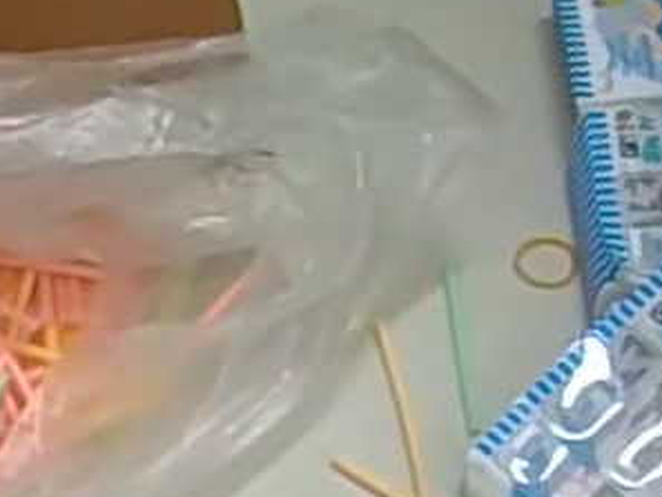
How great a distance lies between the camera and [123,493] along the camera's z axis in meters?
0.399

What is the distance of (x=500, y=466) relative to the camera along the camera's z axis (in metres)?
0.409

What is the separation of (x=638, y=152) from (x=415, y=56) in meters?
0.082

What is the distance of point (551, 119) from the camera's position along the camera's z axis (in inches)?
19.54

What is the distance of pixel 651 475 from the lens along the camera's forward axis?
1.317ft

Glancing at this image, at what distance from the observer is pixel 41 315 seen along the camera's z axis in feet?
1.466

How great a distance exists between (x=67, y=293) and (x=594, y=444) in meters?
0.171

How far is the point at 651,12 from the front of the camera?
494 mm

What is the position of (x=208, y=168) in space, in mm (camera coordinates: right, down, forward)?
(-37, -24, 429)

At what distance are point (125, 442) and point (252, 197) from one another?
0.267 ft

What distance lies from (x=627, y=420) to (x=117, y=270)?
166 mm

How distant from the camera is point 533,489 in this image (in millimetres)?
405

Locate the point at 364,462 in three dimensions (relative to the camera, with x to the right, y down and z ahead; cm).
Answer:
(1.0, 6.4, 42.7)

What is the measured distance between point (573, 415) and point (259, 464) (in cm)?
9.5

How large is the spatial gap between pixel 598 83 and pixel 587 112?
1.2 cm

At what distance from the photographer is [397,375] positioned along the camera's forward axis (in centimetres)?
44.1

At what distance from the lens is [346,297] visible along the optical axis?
0.430m

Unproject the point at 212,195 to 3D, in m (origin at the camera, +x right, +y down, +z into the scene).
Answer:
(-0.035, -0.016, 0.429)
